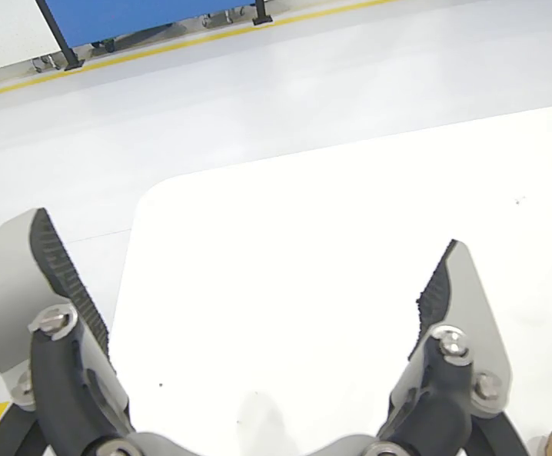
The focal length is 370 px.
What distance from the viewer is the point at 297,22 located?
2.47 meters

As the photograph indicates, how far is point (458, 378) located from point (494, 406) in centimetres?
1.2

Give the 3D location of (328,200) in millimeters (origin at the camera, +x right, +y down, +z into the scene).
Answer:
(54, -29, 388)

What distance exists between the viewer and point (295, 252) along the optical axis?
34.6cm

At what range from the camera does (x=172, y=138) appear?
5.641 ft

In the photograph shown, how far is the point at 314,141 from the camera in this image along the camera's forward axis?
1.56 metres

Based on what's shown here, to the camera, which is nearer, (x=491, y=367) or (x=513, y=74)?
(x=491, y=367)

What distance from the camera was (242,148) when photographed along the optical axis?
5.250ft

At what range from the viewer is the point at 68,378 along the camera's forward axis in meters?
0.07

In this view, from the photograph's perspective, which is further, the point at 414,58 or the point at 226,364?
the point at 414,58

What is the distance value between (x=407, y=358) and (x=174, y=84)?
215.7 centimetres

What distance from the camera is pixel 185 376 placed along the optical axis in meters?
0.28

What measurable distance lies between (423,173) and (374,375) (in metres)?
0.23

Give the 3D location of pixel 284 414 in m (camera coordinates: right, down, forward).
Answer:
(0.006, 0.128, 0.253)

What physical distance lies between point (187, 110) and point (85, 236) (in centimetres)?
86.3

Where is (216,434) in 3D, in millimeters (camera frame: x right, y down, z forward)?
(-41, 142, 247)

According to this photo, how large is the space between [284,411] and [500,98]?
182.1 cm

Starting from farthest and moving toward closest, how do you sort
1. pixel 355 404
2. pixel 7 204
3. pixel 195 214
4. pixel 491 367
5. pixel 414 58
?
1. pixel 414 58
2. pixel 7 204
3. pixel 195 214
4. pixel 355 404
5. pixel 491 367

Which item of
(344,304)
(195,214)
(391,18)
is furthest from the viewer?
(391,18)

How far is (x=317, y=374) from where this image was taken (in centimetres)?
26.8

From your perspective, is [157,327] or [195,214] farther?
[195,214]

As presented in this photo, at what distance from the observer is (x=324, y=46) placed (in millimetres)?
2165

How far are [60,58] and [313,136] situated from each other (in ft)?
6.77
